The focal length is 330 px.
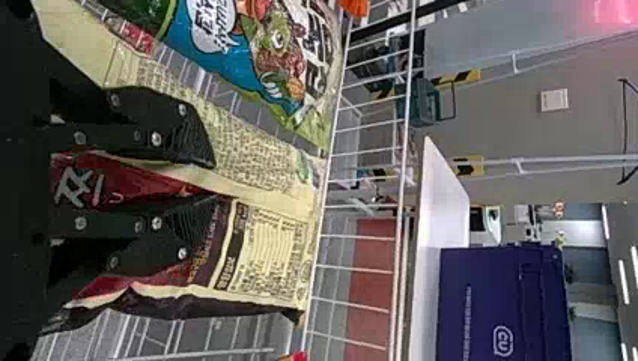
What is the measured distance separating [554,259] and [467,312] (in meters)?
0.275

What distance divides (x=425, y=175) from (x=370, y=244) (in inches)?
25.01

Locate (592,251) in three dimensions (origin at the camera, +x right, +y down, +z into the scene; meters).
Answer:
(5.681, 1.546, 6.856)

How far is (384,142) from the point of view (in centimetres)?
210.6

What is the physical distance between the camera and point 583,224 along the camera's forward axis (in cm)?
708.9

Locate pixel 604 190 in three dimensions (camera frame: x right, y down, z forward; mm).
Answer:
(1651, 66, 1907)

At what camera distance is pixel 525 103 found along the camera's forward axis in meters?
1.869

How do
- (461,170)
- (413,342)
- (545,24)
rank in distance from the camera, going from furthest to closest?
(545,24), (461,170), (413,342)

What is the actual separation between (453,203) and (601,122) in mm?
1056

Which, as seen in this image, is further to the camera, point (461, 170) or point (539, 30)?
point (539, 30)

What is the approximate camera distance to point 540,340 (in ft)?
2.667

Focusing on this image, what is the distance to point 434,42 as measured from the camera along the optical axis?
97.58 inches

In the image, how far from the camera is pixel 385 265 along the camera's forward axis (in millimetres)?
1487

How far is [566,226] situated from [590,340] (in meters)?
2.331

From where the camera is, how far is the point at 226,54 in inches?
8.40

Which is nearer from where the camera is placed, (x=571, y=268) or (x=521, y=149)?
(x=521, y=149)

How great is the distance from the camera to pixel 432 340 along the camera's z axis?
3.110 ft

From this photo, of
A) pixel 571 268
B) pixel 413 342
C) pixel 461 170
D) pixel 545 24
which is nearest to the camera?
pixel 413 342

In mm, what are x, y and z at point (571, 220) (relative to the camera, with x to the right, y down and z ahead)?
(5554, 929, 7275)

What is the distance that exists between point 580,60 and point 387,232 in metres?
1.453

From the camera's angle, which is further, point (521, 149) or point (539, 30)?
point (539, 30)

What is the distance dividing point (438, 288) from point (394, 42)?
193.6 centimetres

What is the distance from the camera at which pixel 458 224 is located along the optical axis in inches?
49.37
